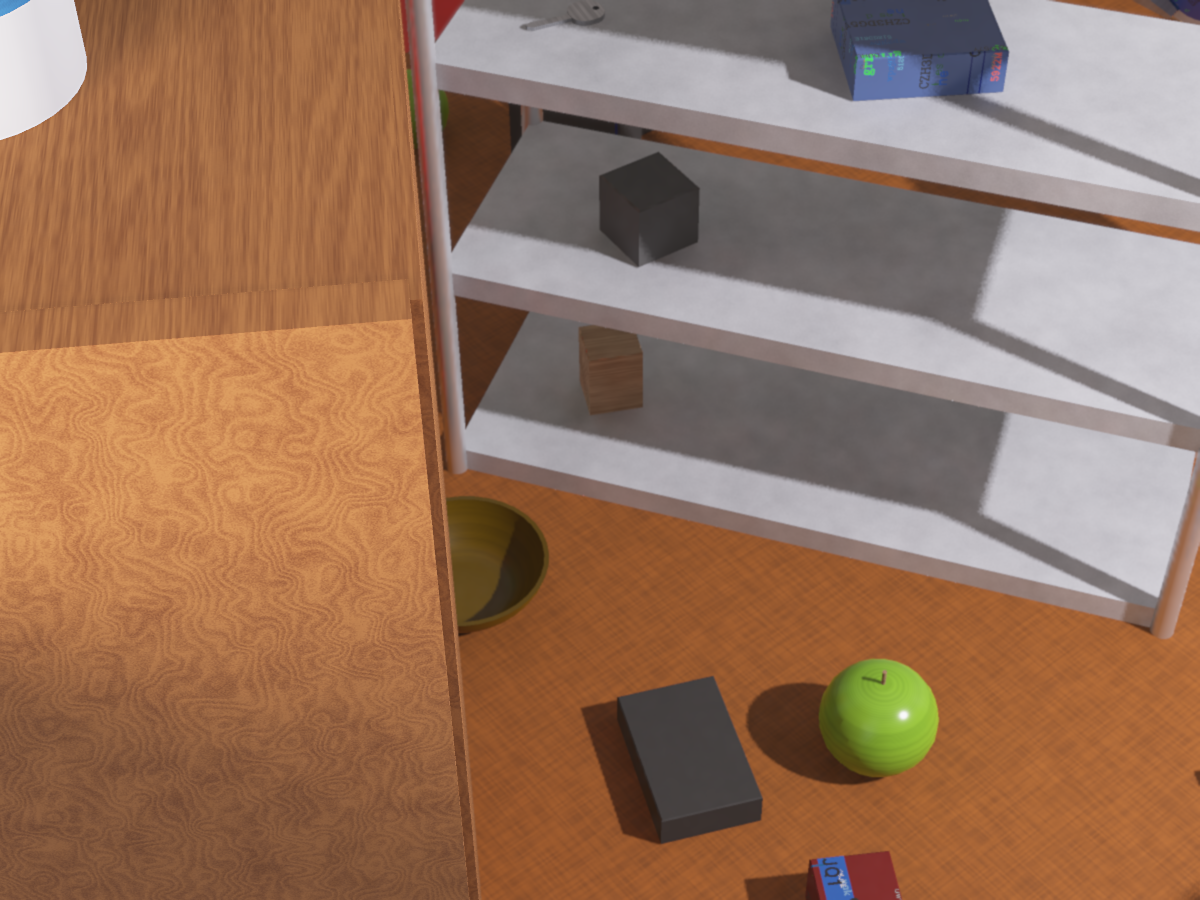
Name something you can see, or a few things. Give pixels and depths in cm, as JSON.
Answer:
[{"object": "box", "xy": [688, 759], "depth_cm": 115.7}]

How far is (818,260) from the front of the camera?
1243 mm

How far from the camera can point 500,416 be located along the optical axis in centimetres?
136.7

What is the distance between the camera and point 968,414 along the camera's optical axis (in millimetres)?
1364

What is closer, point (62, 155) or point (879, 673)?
point (62, 155)

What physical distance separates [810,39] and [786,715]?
1.289 ft

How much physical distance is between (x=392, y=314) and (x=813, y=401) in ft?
2.75

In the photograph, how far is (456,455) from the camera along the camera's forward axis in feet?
4.40

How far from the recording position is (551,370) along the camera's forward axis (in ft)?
4.59

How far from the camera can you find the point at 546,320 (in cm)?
143.6

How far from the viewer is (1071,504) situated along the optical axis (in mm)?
1304

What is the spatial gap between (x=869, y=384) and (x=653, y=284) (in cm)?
22.5

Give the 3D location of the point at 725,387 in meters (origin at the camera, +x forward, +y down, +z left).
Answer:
(1.385, -0.042, -0.085)

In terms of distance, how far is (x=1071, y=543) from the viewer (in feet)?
4.20

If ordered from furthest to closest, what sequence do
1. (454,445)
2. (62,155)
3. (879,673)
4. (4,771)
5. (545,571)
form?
(454,445) > (545,571) > (879,673) > (4,771) > (62,155)

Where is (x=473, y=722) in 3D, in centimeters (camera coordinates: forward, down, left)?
(120.6, 16.1, 7.5)

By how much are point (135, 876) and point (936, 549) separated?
0.67m

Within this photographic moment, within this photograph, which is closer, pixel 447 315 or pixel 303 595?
pixel 303 595
